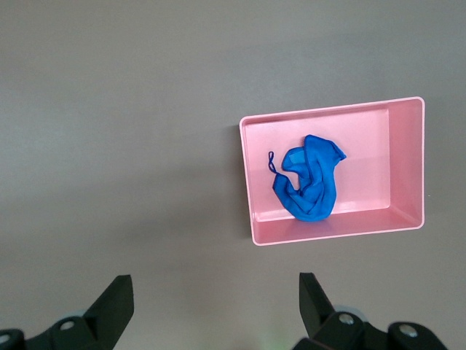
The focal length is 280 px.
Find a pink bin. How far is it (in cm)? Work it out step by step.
Position in the image: (404, 168)
Edges: (246, 182), (424, 162)
Apparent size = √((424 - 246)² + (182 - 162)²) = 179 px
Actual size ≈ 33.6 cm
Distance = focal length · actual size / apparent size = 280 · 33.6 / 179 = 52.6 cm
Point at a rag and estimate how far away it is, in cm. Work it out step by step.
Position in the image: (309, 183)
Edges: (293, 215), (312, 135)
Apparent size = √((312 - 293)² + (215 - 135)²) = 82 px
Actual size ≈ 17.2 cm
Distance = focal length · actual size / apparent size = 280 · 17.2 / 82 = 58.7 cm
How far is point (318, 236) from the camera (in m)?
0.53
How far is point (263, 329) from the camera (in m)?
0.68
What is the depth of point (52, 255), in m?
0.65
